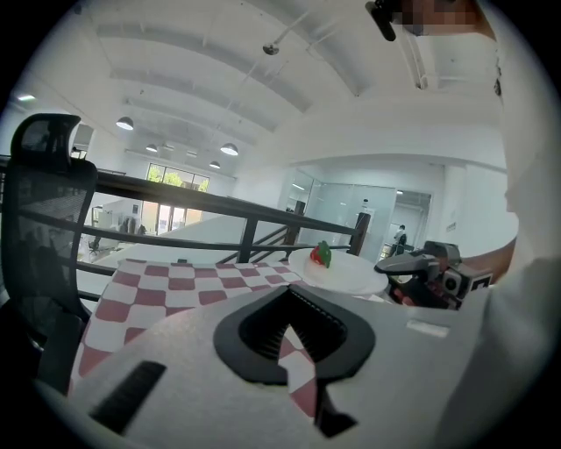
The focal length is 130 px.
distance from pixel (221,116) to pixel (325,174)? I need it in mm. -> 4120 mm.
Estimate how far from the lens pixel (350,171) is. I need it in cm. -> 384.2 cm.
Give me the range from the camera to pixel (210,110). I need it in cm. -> 307.8 cm.
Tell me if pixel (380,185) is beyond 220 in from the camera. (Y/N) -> N.
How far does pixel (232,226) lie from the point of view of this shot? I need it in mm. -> 2128 mm.
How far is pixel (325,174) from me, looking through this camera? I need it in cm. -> 456.5 cm.
